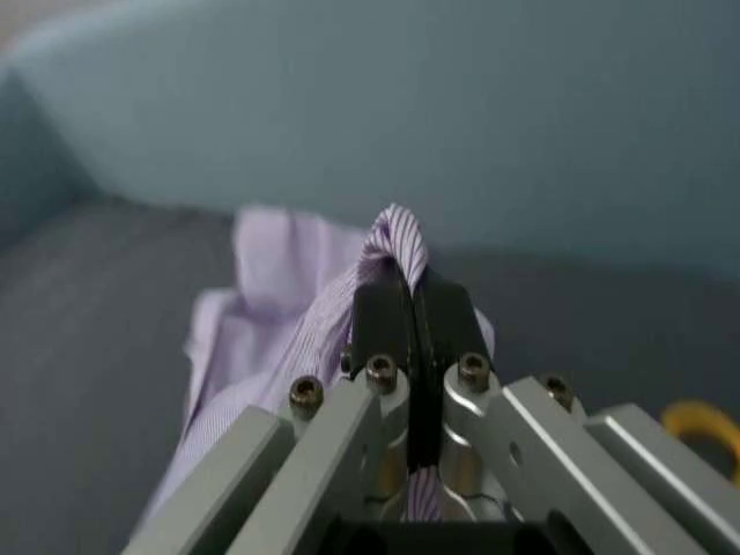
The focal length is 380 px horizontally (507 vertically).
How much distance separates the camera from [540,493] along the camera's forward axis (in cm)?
6.9

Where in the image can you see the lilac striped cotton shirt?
(290, 302)

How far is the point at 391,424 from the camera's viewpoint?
0.088 m

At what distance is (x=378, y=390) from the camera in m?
0.090

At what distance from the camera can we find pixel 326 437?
7.1 centimetres

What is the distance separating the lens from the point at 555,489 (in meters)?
0.065

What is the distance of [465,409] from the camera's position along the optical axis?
0.088 meters
